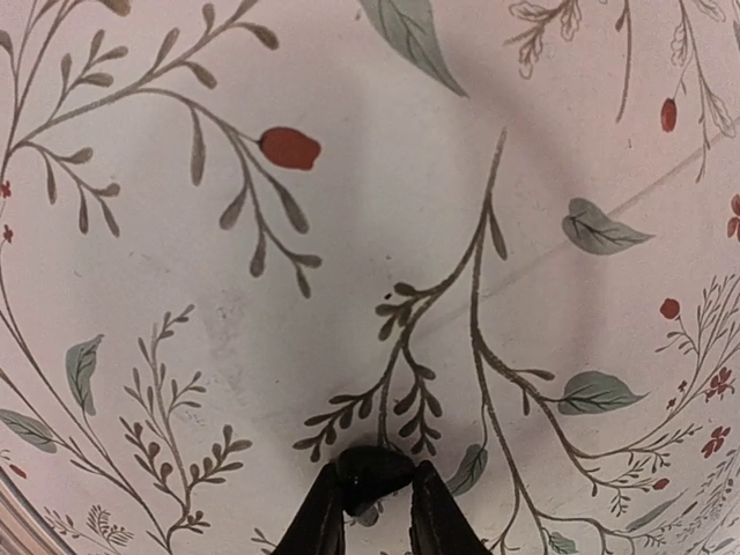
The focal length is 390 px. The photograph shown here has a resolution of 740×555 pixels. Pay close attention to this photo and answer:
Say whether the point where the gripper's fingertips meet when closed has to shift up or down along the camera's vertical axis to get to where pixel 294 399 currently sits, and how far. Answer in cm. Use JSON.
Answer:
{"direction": "up", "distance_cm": 2.4}

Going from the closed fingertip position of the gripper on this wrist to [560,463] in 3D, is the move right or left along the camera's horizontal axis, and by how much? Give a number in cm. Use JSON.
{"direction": "right", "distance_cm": 5.4}

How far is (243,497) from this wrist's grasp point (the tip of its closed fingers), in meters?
0.039

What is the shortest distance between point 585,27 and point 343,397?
0.096 meters

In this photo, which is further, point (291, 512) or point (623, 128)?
point (291, 512)

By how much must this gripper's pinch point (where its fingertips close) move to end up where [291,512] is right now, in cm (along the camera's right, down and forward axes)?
(-2.4, 1.6, 0.5)

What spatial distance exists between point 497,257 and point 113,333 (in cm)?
8.7

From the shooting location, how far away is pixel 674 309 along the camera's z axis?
8.4 centimetres

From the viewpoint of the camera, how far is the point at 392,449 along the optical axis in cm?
9.1

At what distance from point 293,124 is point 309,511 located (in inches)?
2.94

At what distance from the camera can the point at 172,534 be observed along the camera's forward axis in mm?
102

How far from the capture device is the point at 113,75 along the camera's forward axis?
0.199ft

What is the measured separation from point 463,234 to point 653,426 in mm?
94

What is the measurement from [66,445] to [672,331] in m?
0.181

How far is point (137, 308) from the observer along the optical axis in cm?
7.6

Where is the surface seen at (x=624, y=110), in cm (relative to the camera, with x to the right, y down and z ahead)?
(5.4, -3.5, 6.8)

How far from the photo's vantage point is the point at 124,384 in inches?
3.24

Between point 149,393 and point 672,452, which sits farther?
point 672,452

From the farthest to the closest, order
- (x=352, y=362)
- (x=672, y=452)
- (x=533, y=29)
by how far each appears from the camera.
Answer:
(x=672, y=452)
(x=352, y=362)
(x=533, y=29)

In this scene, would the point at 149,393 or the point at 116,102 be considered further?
the point at 149,393

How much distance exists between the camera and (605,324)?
8.3cm

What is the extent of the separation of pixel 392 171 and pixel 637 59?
62 mm

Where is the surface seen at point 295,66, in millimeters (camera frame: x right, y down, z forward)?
(-14, -37, 63)

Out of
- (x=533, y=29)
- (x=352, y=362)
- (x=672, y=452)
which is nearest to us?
(x=533, y=29)

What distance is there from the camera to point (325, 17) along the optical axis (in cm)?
6.1

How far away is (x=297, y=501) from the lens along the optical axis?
9.6cm

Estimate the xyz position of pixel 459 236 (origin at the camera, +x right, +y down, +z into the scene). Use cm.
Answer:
(1.7, -0.7, 7.5)
